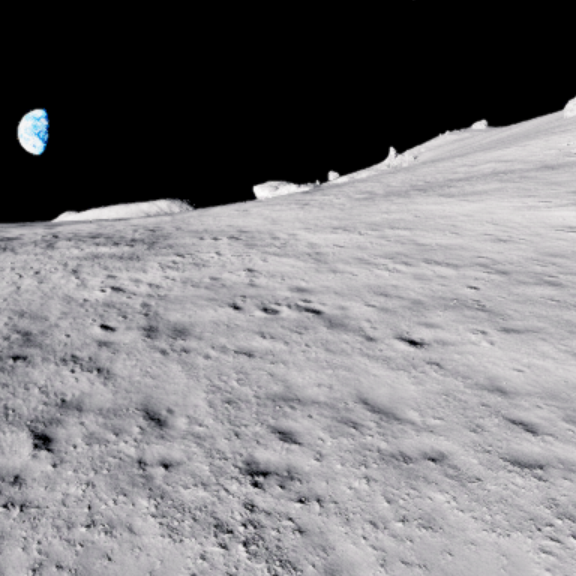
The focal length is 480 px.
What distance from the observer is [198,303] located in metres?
14.6

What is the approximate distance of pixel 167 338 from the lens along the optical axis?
1205 centimetres

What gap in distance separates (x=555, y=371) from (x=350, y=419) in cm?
467

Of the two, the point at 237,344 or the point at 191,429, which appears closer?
the point at 191,429

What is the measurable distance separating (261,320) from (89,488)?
706 centimetres

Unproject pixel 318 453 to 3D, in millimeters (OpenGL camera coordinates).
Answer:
(452, -2653, -7802)

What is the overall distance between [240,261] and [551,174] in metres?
19.5

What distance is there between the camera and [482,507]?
688 cm

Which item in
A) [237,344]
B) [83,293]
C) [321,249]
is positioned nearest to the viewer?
[237,344]

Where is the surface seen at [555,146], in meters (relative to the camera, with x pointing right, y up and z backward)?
(18.46, 9.92, -35.93)

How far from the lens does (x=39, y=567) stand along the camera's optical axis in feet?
18.0

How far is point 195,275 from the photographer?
58.2 feet

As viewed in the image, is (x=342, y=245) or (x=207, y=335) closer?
(x=207, y=335)

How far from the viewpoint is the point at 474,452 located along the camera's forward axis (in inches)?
315

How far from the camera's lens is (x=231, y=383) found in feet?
32.4

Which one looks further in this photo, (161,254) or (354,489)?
(161,254)

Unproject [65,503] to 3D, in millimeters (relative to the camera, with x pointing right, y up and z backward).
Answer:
(-3154, -3039, -6469)

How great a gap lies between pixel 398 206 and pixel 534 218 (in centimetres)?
759

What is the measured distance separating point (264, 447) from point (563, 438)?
15.9 ft

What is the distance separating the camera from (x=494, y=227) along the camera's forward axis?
2114cm

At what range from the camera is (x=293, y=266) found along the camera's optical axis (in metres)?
18.3

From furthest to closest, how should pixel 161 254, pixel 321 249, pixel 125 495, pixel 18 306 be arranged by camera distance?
pixel 161 254, pixel 321 249, pixel 18 306, pixel 125 495

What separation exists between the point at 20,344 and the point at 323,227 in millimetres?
16403
